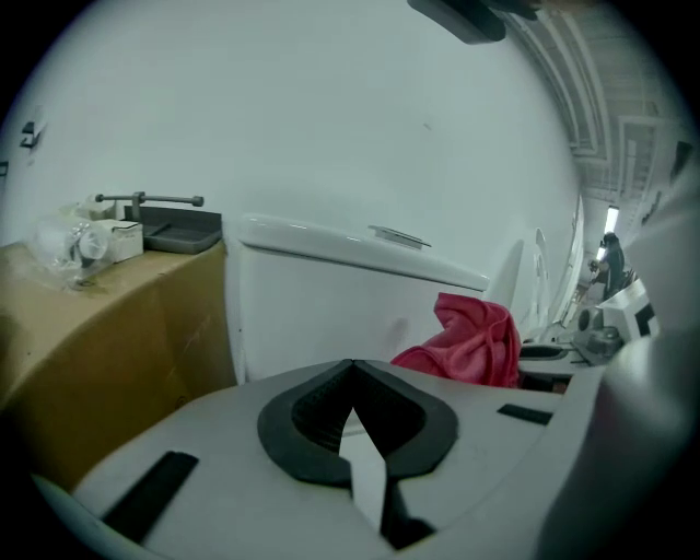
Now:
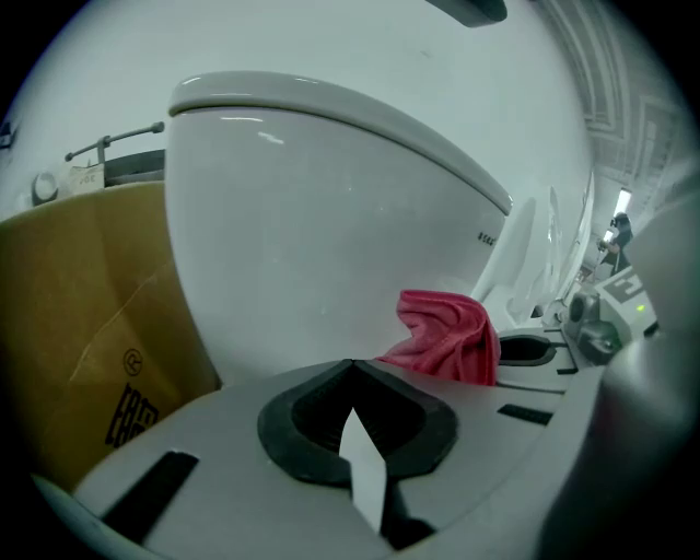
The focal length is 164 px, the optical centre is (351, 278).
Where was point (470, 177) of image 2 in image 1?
[453, 280]
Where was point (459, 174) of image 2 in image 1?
[445, 281]
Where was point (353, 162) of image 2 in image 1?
[376, 291]
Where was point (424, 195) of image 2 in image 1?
[419, 300]
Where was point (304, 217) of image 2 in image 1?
[344, 323]
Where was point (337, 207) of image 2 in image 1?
[365, 317]
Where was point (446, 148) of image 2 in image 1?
[437, 268]
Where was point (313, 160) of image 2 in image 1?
[353, 293]
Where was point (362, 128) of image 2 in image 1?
[383, 270]
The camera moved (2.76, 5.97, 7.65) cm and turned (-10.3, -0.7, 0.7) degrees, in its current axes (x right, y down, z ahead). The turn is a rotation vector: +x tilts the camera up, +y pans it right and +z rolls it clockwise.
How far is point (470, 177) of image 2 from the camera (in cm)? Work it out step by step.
Same point in image 1: (453, 280)
Lens distortion: too large to triangulate
Estimated depth ≈ 12.1 cm
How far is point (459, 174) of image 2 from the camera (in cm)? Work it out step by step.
Same point in image 1: (445, 281)
Lens distortion: too large to triangulate
Estimated depth ≈ 11.7 cm
